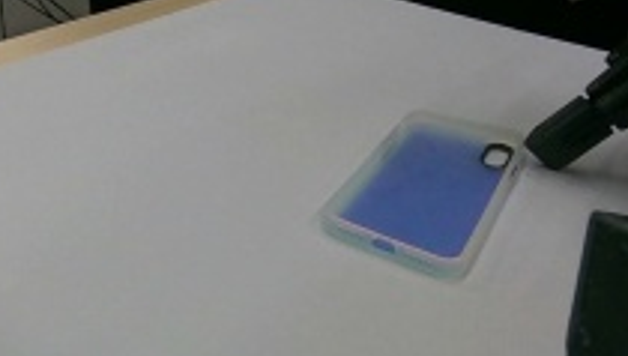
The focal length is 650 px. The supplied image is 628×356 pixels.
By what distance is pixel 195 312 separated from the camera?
0.275 metres

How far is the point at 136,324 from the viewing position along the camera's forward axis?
26.4cm

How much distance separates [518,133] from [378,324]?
0.222 m

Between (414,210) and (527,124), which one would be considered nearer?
(414,210)

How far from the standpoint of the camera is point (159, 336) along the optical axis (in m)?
0.259

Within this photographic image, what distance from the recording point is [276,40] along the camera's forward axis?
562 millimetres

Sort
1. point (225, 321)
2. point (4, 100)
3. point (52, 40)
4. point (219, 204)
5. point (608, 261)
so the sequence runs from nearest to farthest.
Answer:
1. point (608, 261)
2. point (225, 321)
3. point (219, 204)
4. point (4, 100)
5. point (52, 40)

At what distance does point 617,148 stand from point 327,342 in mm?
274

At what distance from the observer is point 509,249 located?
0.342 meters

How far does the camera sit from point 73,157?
0.368 meters

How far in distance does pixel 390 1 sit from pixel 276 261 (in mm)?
454

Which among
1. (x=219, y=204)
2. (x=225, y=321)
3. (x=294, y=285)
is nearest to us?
(x=225, y=321)

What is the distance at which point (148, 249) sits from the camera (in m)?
0.305

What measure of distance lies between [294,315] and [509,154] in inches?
8.17

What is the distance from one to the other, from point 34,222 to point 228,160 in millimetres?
121

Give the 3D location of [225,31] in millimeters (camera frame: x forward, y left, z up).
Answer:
(569, 79, 129)

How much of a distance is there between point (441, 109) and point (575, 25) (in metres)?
0.623

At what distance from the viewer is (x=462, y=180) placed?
1.294 feet

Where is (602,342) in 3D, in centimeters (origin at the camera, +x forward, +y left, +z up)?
(9.0, -3.7, -2.1)

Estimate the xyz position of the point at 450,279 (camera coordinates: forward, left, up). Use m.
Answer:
(0.316, -0.062, -0.048)

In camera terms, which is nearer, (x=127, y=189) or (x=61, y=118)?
(x=127, y=189)

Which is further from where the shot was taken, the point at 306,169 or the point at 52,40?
the point at 52,40

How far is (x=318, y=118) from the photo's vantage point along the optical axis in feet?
1.456
